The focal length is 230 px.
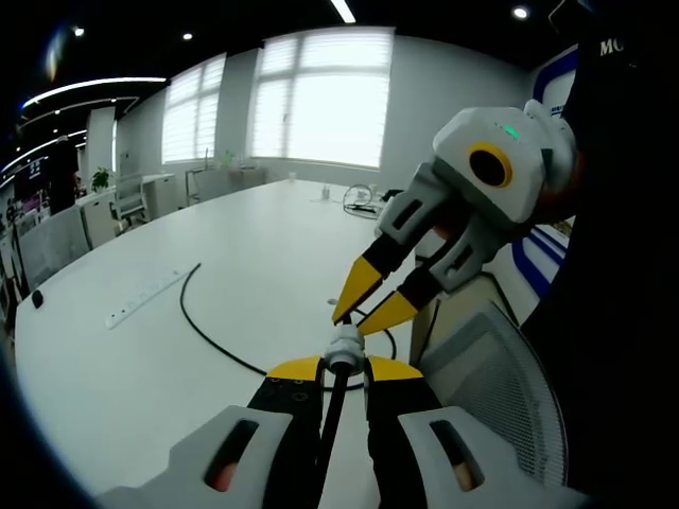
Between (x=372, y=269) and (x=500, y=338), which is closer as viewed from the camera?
(x=372, y=269)

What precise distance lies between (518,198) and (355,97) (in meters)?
2.506

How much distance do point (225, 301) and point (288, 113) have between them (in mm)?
2588

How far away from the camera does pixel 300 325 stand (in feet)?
1.359

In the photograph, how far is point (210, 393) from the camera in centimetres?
24.3

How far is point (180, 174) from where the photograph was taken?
306.0cm

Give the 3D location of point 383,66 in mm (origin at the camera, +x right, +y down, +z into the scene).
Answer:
(429, -2026, 1706)

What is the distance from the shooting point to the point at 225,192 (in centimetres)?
150.7

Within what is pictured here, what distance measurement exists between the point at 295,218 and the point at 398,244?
2.922 ft

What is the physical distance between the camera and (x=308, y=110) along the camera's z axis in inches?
85.00

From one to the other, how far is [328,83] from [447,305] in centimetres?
261.9

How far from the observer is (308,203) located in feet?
4.182

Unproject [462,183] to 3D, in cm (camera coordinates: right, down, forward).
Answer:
(7.9, -4.9, 12.8)

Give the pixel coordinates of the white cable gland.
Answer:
(346, 348)

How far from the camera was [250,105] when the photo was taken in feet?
7.435

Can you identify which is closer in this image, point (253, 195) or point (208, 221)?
point (208, 221)

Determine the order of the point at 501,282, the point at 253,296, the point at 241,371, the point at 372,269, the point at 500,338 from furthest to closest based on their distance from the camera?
the point at 501,282, the point at 253,296, the point at 241,371, the point at 500,338, the point at 372,269

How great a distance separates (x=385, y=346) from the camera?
385 mm
